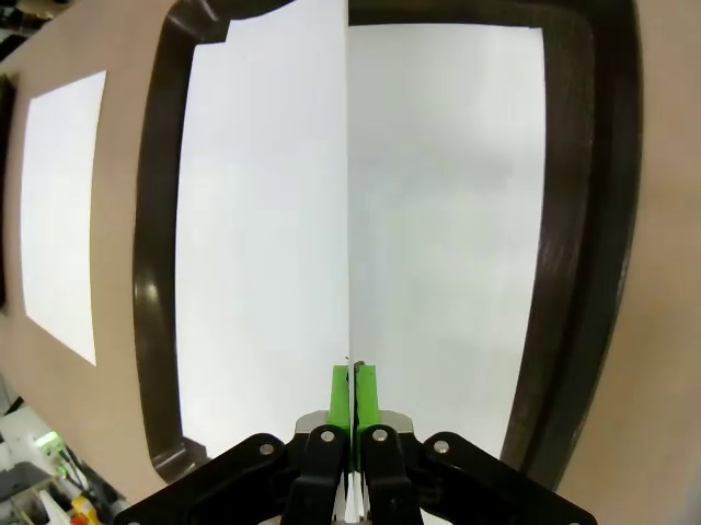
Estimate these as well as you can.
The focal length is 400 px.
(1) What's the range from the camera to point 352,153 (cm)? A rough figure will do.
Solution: Approx. 20cm.
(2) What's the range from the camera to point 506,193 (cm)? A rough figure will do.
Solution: Approx. 17cm.
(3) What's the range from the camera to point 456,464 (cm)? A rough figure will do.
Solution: Approx. 9cm.
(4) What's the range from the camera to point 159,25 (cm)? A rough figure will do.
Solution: Approx. 25cm.
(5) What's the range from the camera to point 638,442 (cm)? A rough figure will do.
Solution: Approx. 16cm.
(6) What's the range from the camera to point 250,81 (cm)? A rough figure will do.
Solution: Approx. 22cm.
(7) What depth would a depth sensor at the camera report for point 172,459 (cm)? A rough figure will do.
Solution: Approx. 29cm.
